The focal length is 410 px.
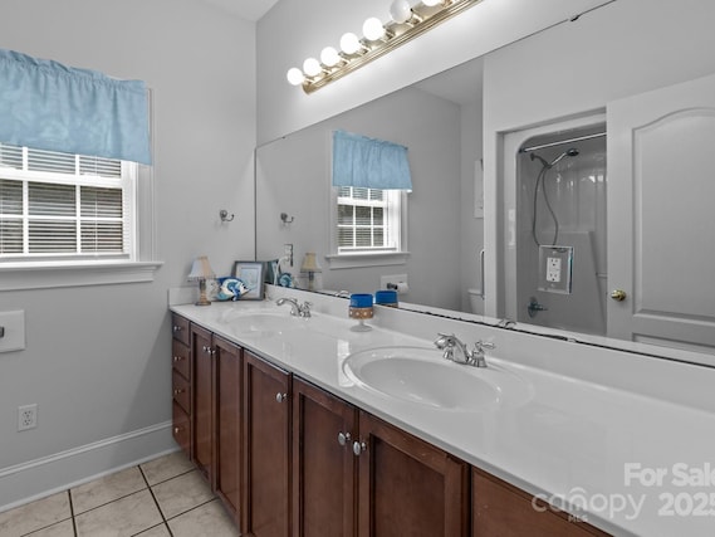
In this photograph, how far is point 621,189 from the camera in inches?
41.8

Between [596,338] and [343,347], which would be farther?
[343,347]

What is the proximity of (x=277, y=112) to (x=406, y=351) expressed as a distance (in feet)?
5.84

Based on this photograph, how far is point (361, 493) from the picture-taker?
0.99m

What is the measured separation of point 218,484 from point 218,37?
8.06 feet

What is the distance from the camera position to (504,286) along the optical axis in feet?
4.44

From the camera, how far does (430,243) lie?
1603mm

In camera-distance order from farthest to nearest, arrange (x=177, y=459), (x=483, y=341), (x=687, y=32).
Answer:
(x=177, y=459)
(x=483, y=341)
(x=687, y=32)

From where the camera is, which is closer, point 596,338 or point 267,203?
point 596,338

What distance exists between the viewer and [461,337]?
141cm

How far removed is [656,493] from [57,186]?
2480 millimetres

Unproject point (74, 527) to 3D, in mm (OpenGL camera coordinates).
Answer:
(-1210, -1107, -1740)

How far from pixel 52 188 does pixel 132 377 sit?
1.06m

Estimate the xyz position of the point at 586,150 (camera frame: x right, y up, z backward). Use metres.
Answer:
(0.62, 0.32, -1.12)

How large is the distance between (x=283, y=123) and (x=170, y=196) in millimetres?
777

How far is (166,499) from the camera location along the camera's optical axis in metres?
1.93

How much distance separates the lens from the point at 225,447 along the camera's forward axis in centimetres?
171

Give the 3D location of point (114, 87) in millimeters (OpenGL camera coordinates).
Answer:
(-1233, 919, -2070)

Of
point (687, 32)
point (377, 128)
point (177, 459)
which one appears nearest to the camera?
point (687, 32)

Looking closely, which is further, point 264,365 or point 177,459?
point 177,459

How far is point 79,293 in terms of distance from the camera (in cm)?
206

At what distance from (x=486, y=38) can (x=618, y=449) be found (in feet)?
4.15

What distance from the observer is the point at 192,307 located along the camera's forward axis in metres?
2.28
